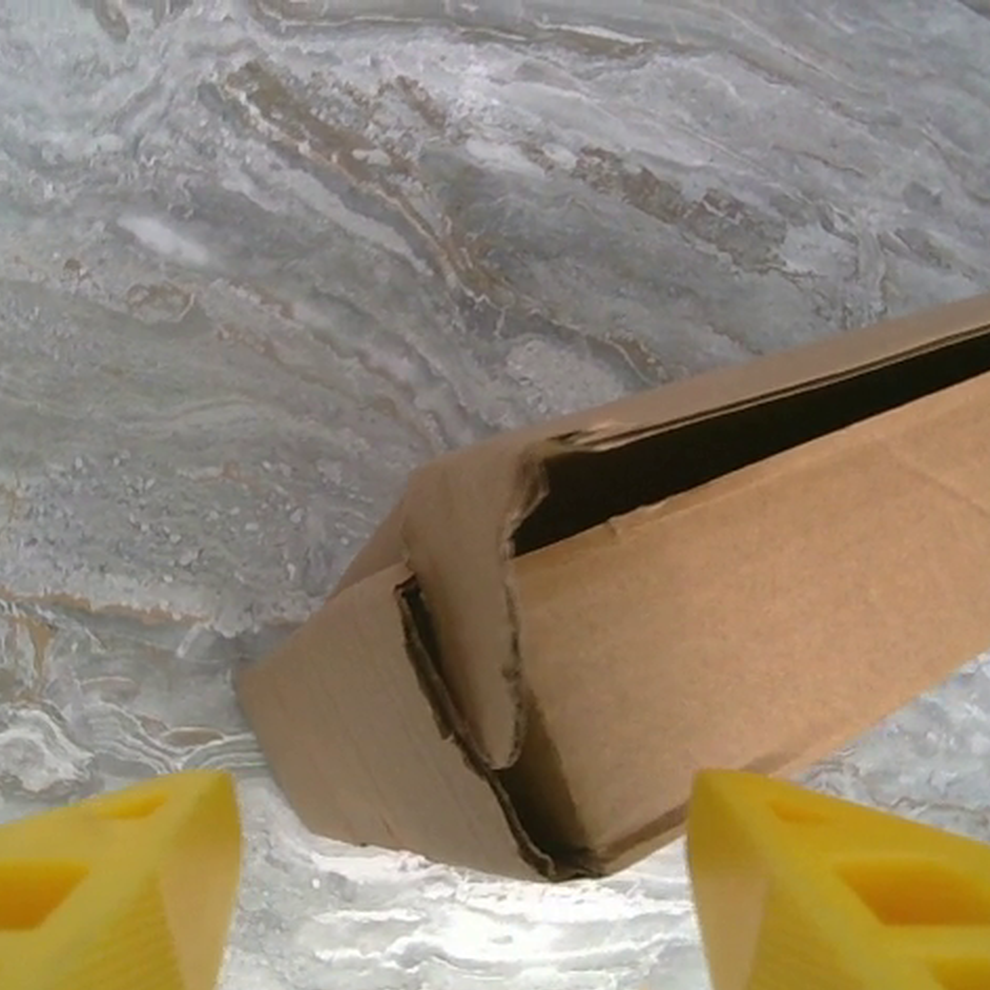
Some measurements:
planar gripper move to the plain brown cardboard paper box seen at (715,568): Right 4 cm, up 1 cm
depth at the plain brown cardboard paper box seen at (715,568): 13 cm
